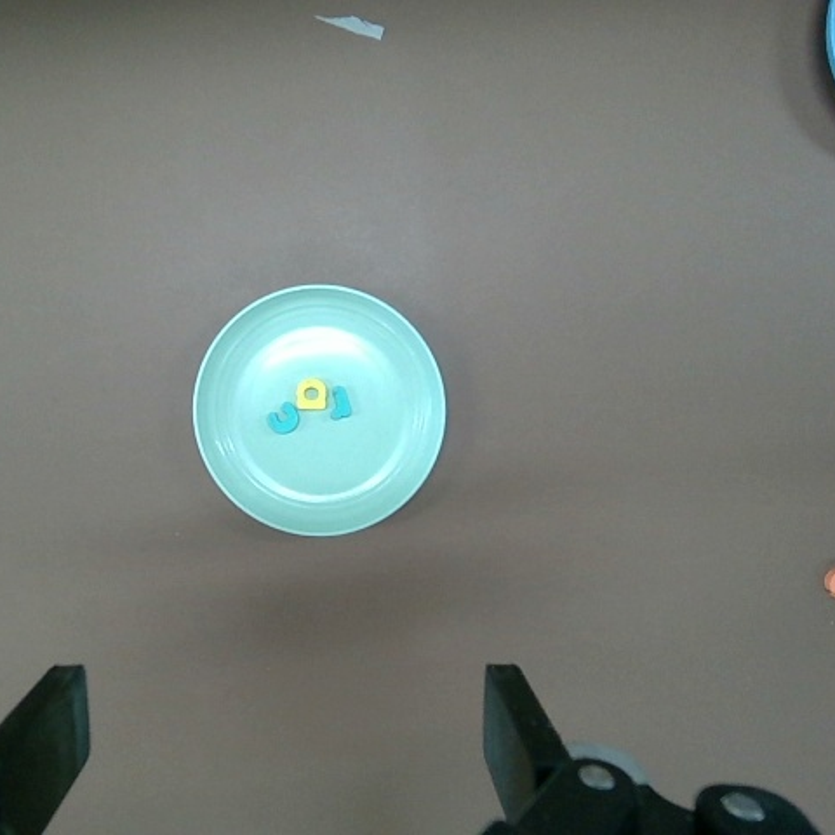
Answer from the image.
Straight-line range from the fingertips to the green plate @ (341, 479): 386 mm.
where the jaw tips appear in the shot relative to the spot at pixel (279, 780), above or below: Above.
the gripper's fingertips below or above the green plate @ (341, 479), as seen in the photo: Below.
